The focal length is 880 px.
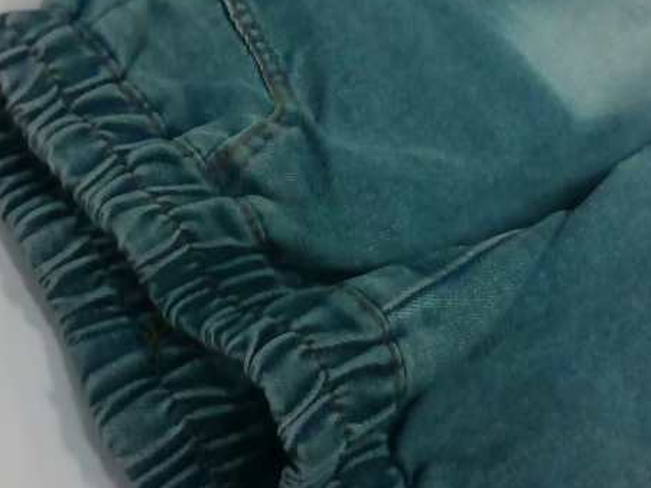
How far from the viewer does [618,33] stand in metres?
0.460

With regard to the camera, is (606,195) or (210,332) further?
(606,195)

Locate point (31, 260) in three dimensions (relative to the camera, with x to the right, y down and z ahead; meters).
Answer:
(-0.079, 0.004, 0.234)

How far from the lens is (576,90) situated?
16.18 inches

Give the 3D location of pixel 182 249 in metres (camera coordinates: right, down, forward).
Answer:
(-0.040, 0.001, 0.243)

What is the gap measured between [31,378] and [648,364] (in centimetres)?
20.8

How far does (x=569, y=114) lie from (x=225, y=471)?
0.806 ft

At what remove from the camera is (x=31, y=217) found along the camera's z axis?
0.238 metres

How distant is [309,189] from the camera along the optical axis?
281mm

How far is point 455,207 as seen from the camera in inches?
12.36

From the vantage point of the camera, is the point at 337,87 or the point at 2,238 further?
the point at 337,87

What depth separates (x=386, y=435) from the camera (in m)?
0.249

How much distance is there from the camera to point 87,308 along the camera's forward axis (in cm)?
23.2

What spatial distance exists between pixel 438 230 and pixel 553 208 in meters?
0.065

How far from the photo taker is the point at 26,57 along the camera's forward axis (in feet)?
0.840

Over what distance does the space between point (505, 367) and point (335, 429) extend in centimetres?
7.4

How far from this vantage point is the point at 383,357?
256 millimetres

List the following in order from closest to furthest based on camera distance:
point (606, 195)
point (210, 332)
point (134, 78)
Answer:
1. point (210, 332)
2. point (134, 78)
3. point (606, 195)

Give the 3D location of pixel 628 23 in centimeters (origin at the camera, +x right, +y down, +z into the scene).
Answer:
(15.6, -11.4, 46.9)

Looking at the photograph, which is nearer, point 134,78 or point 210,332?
point 210,332

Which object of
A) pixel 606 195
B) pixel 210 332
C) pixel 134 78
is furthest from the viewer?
pixel 606 195

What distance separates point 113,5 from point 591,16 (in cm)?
26.6
